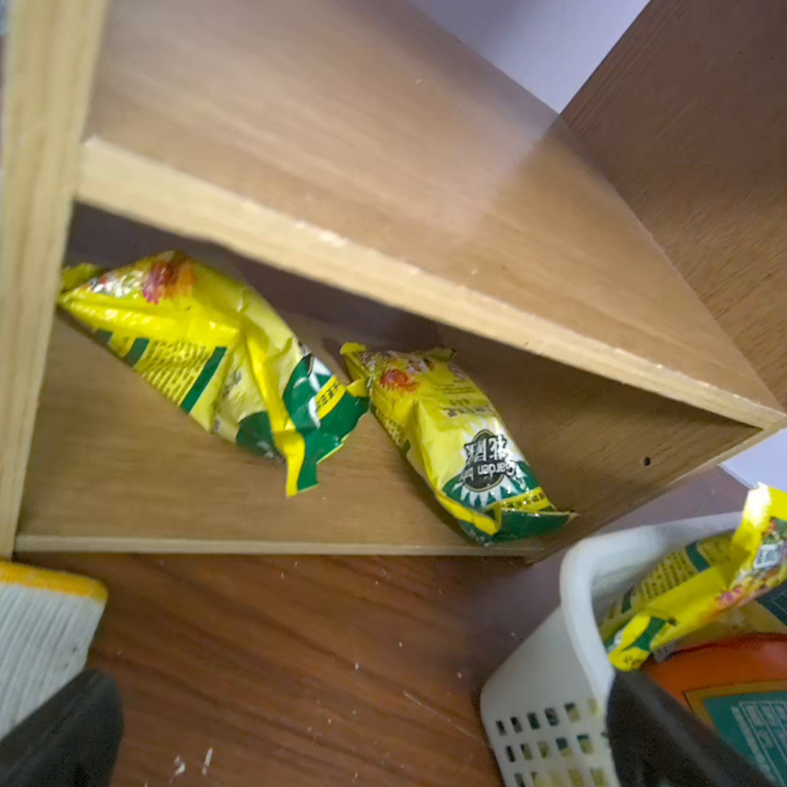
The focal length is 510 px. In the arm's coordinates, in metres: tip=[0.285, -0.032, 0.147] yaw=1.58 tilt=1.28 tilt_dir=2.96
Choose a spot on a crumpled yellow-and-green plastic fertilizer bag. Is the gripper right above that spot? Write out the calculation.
Crumpled yellow-and-green plastic fertilizer bag: pixel (211, 365)
Where the gripper would land: (148, 779)
Error right in the picture: about -0.024 m (measured in the arm's xy plane; from this camera angle, the point appears right of the landing spot)
Error up in the picture: about 0.138 m
Picture right, in the arm's axes = (cos(yaw), sin(yaw)) = (cos(1.58), sin(1.58)) = (-0.009, 1.000)
Picture up, in the arm's axes = (-sin(yaw), cos(yaw)) = (-1.000, -0.009)
Move = error right * picture right + error up * picture up = -0.024 * (-0.009, 1.000) + 0.138 * (-1.000, -0.009) = (-0.138, -0.025) m
Goal = tip + move = (0.285, -0.032) + (-0.138, -0.025) = (0.147, -0.057) m
Length of the move = sqrt((-0.138)^2 + (-0.025)^2) = 0.140 m
Lined up (within 0.02 m)? 0.140 >= 0.02, so no
